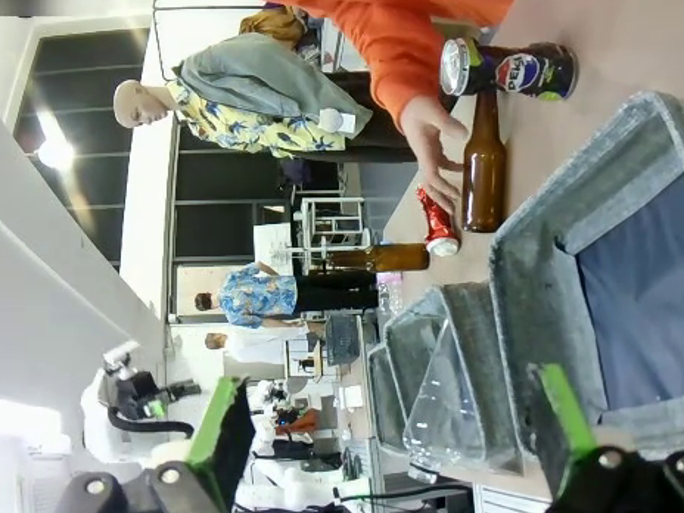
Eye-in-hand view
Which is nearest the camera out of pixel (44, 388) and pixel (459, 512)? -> Looking at pixel (44, 388) and pixel (459, 512), what sits nearer the lens is pixel (459, 512).
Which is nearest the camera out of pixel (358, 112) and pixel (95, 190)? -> Looking at pixel (358, 112) and pixel (95, 190), what sits nearer the lens is pixel (358, 112).
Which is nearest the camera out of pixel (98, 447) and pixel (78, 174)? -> Looking at pixel (98, 447) and pixel (78, 174), what sits nearer the lens is pixel (98, 447).
